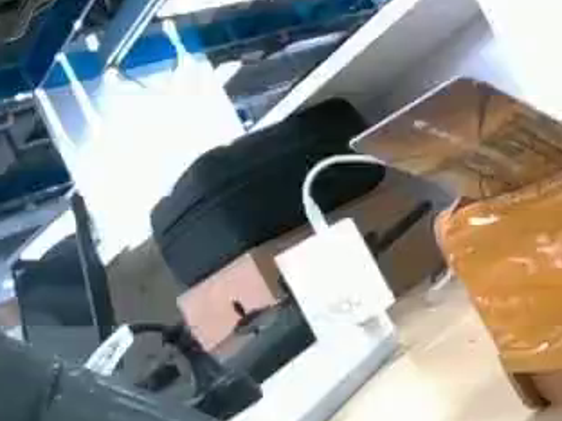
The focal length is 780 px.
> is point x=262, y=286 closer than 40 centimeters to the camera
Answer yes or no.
no
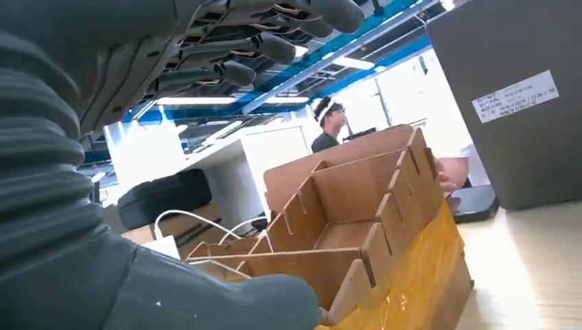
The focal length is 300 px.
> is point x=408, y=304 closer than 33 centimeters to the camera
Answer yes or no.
yes
